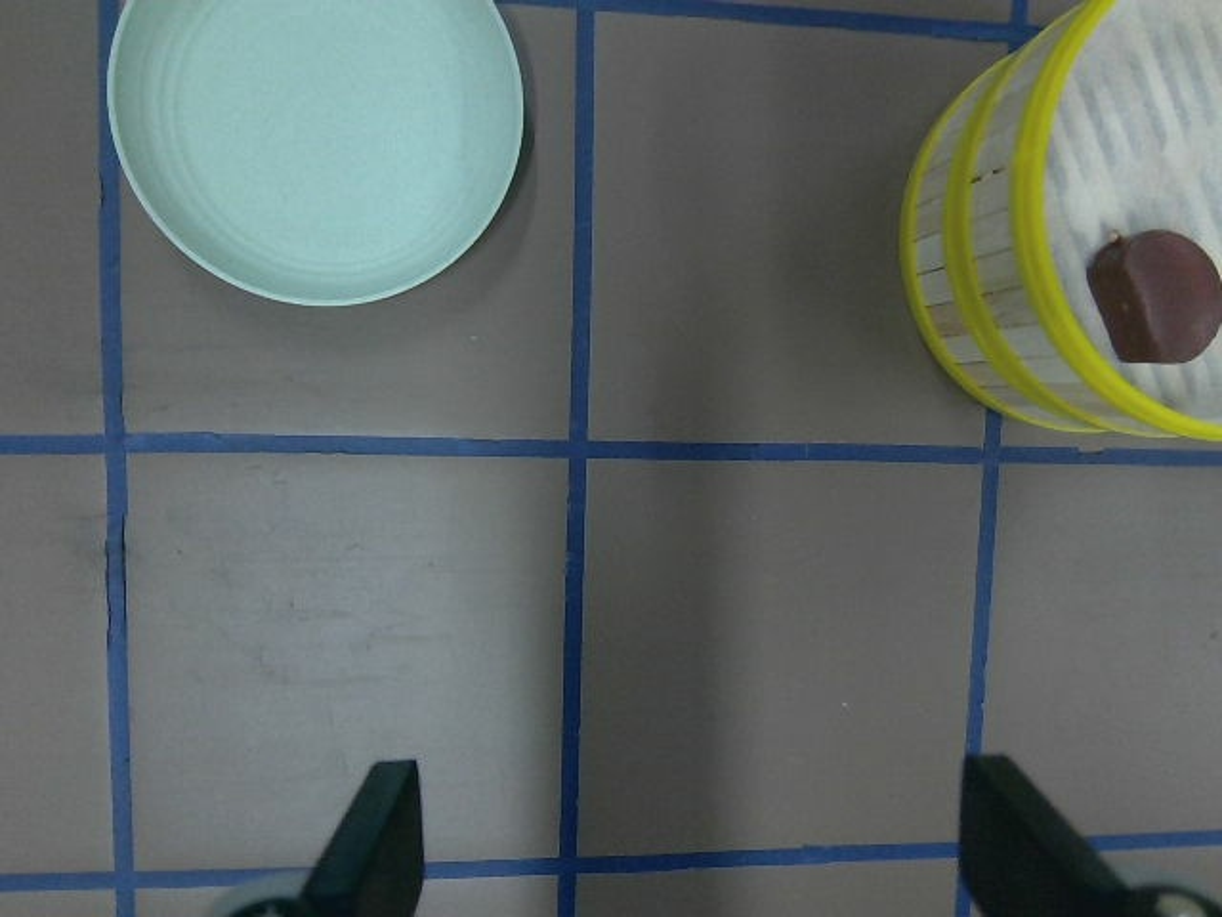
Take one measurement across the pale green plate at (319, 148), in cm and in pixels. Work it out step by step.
Actual span ≈ 19.3 cm
Edges: (119, 152), (518, 152)
Span in the image = 518 − 119 = 399 px
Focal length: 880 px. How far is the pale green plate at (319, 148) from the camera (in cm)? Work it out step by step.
Distance from the camera = focal length × actual span ÷ span in the image = 880 × 19.3 ÷ 399 = 42.6 cm
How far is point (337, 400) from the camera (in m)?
0.470
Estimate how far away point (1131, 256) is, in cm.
38.9
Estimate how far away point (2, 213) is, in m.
0.444
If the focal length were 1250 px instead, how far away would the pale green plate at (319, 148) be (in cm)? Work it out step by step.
Distance from the camera = focal length × actual span ÷ span in the image = 1250 × 19.3 ÷ 399 = 60.5 cm
